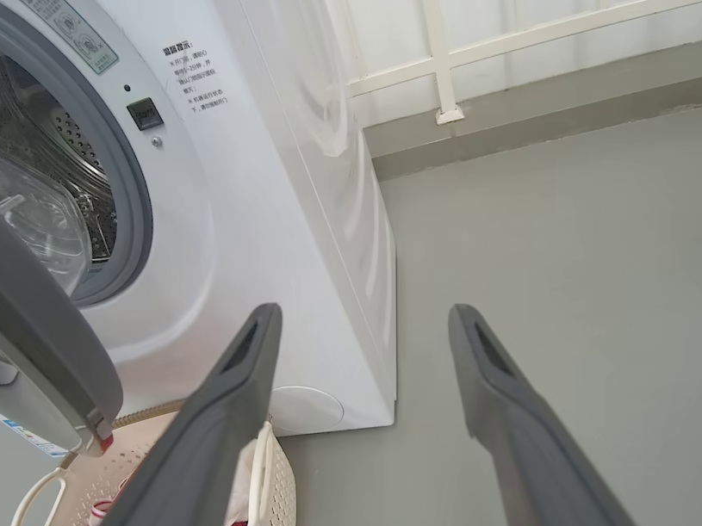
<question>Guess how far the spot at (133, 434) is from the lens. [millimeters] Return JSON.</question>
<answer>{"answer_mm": 573}</answer>
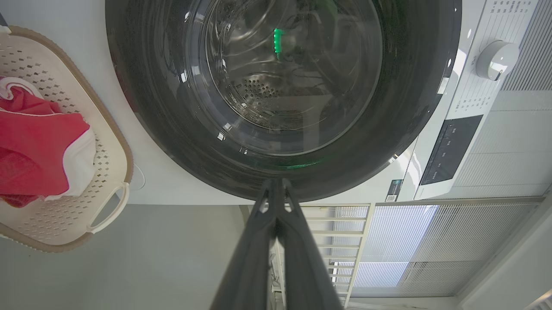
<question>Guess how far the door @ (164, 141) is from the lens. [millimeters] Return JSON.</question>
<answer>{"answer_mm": 372}</answer>
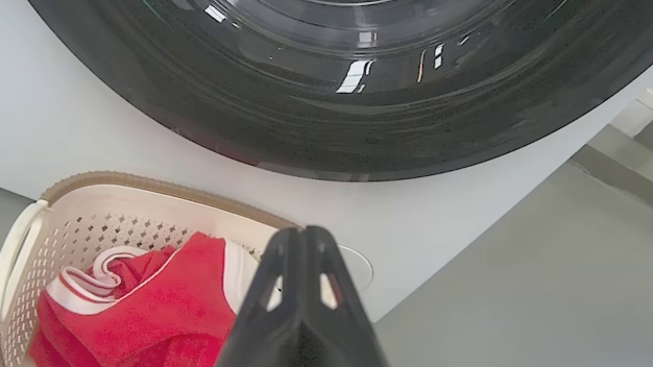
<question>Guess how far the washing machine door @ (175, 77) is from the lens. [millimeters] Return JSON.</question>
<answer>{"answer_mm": 385}</answer>
